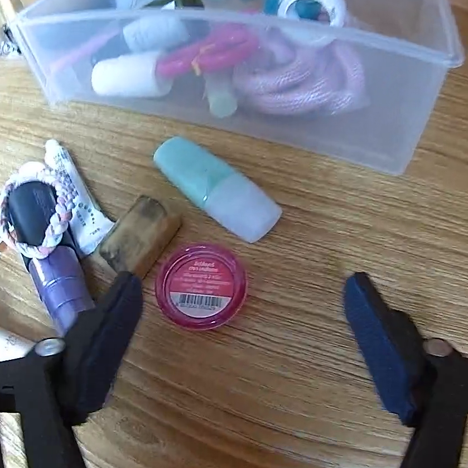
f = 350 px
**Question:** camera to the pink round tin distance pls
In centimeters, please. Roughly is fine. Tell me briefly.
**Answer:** Maybe 12 cm.

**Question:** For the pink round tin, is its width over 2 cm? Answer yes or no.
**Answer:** Yes

